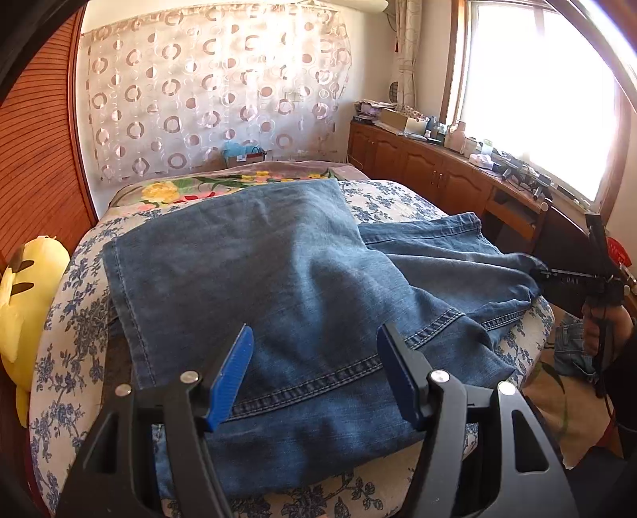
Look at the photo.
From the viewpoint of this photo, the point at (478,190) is 1.128 metres away.
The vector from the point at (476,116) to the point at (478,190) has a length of 0.858 metres.
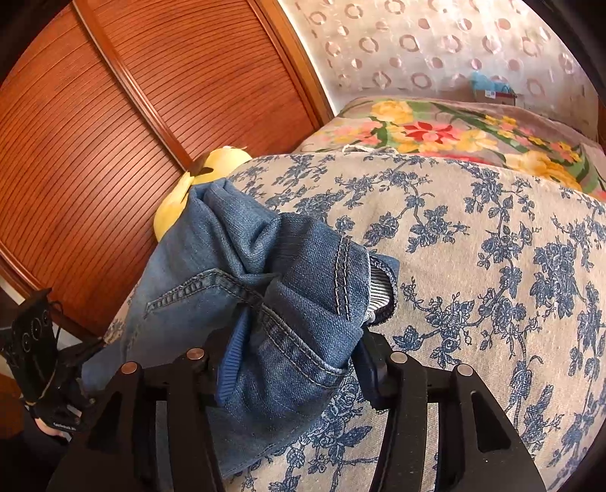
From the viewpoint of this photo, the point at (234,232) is 0.124 metres away.
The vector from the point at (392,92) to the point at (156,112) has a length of 1.709 metres.
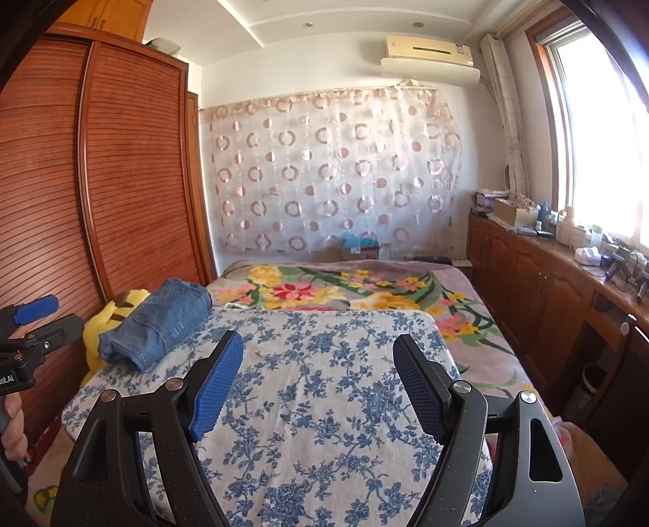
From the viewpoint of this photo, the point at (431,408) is 0.071 metres away.
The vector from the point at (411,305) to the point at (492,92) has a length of 2.202 metres.
